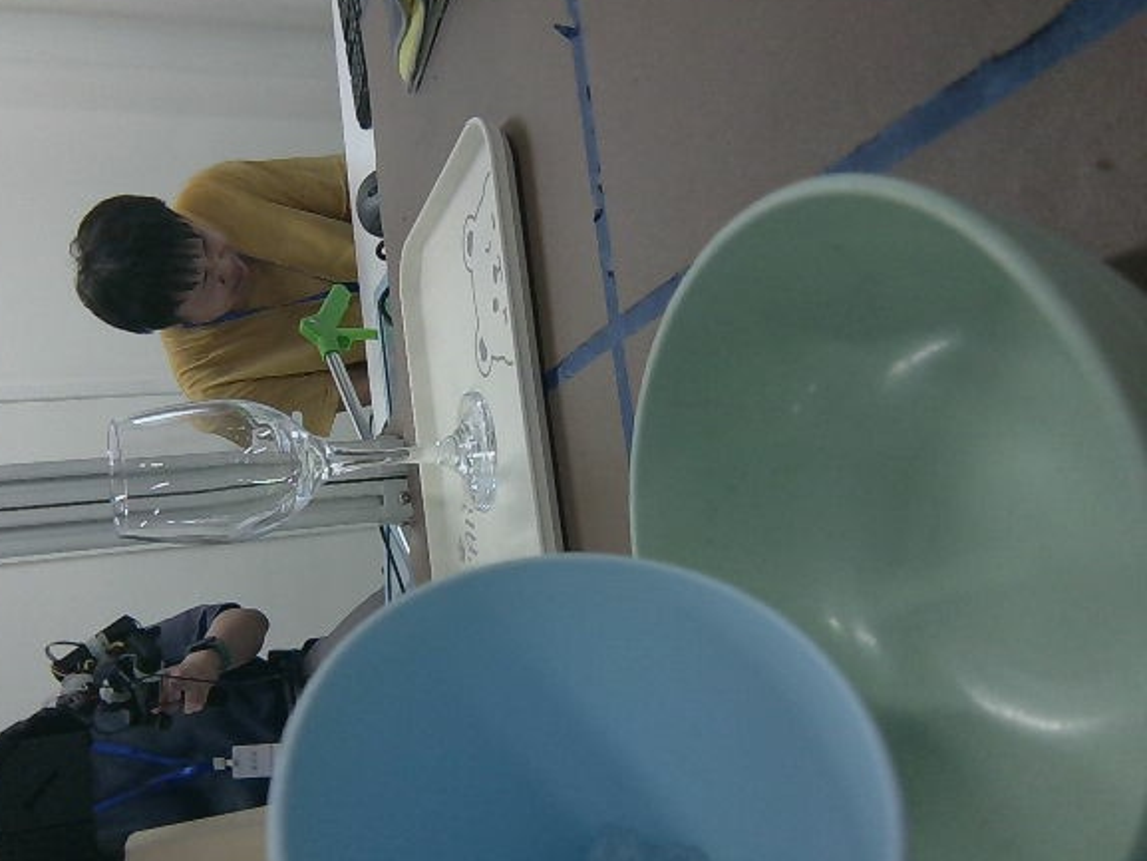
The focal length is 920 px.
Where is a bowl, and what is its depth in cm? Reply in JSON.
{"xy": [539, 704], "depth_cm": 18.9}
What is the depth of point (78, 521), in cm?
63.6
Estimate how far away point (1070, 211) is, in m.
0.17
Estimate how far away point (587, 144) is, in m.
0.37
